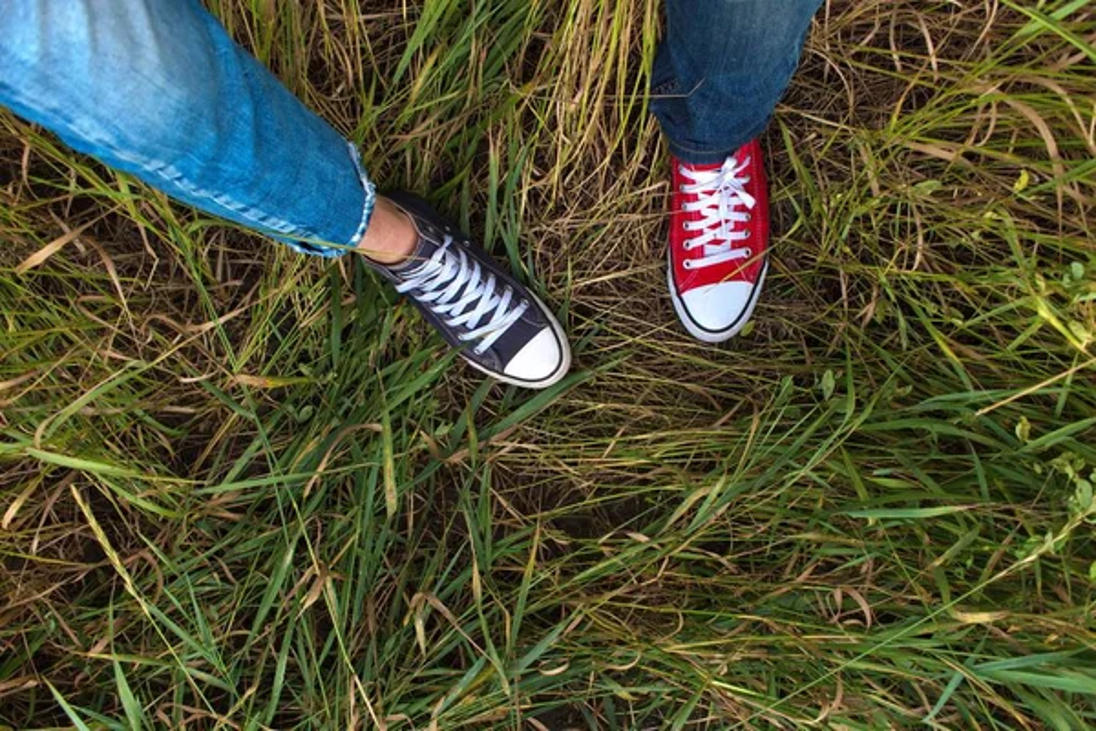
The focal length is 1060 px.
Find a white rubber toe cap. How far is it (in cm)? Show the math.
Position in the image: (716, 309)
Endpoints: (682, 320), (757, 295)
Size in the image = √((757 − 682)² + (320 − 295)²) = 79 px
True size ≈ 8.9 cm
Distance = focal length × true size ÷ size in the image = 1060 × 8.9 ÷ 79 = 119.4 cm
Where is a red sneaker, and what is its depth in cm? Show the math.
Position in the image: (718, 242)
Endpoints: (709, 340), (727, 158)
Size in the image = √((727 − 709)² + (340 − 158)²) = 183 px
True size ≈ 20.7 cm
Distance = focal length × true size ÷ size in the image = 1060 × 20.7 ÷ 183 = 119.9 cm
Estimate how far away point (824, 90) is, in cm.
120.5
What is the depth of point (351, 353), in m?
1.174
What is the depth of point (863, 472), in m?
1.102
